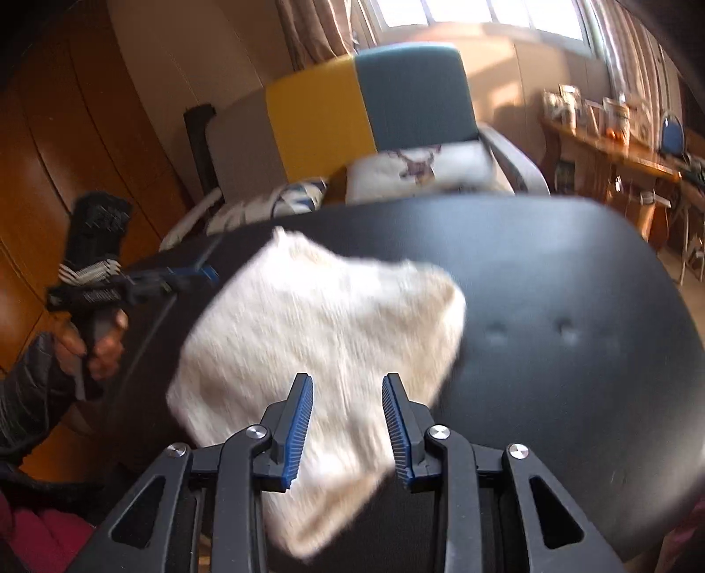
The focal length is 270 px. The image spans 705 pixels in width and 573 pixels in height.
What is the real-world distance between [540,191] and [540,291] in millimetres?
350

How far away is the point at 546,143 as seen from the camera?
0.800 m

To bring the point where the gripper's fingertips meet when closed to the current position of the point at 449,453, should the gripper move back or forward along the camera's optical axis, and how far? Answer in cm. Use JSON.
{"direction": "back", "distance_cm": 6.2}

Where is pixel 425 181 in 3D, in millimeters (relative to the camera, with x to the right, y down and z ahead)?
(219, -352, 677)

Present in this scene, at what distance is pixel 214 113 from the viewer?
3.233 ft

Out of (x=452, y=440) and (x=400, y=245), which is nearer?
(x=452, y=440)

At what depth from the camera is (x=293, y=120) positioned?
2.749 feet

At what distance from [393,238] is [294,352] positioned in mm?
251

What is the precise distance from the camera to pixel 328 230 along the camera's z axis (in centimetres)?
45.7

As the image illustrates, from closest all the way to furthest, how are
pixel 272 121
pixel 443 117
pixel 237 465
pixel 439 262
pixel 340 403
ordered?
pixel 237 465 → pixel 340 403 → pixel 439 262 → pixel 443 117 → pixel 272 121

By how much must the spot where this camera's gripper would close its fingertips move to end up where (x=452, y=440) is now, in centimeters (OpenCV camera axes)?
(3.1, 0.5, -5.7)

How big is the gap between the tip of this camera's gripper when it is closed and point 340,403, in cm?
6.1

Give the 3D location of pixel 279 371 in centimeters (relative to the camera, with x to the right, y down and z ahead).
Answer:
(-5.1, 4.8, 19.6)

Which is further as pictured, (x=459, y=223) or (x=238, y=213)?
(x=238, y=213)

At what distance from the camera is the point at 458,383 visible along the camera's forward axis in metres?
0.219

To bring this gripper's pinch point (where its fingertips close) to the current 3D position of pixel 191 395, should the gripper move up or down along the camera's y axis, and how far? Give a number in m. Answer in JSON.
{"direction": "down", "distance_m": 0.040}

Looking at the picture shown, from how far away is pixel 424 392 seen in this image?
188 millimetres

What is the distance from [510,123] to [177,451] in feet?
4.545

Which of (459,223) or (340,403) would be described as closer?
(340,403)

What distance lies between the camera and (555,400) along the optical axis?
0.173 m

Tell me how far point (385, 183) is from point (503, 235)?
0.480 m

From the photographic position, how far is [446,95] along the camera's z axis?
66.2cm

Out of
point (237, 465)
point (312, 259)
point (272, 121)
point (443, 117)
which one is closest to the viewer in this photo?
point (237, 465)

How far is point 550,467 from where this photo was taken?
0.458 ft

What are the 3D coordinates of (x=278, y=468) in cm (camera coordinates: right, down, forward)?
(-2.0, 4.7, 6.7)

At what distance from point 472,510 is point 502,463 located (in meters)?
0.025

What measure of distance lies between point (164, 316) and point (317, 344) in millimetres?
408
